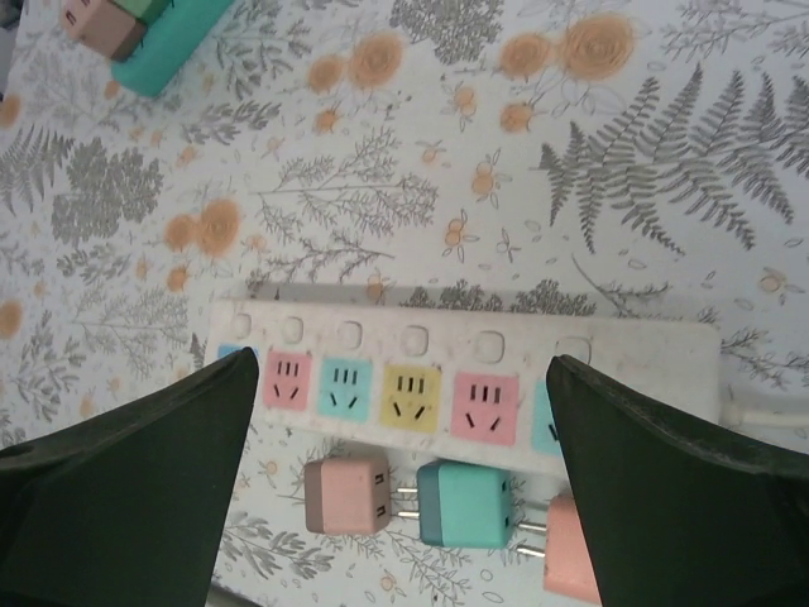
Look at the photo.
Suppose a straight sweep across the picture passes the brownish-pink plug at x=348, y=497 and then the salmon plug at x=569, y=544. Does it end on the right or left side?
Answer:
right
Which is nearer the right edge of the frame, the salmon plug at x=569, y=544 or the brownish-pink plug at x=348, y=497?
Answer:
the salmon plug
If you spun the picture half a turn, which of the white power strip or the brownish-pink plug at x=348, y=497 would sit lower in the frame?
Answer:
the white power strip
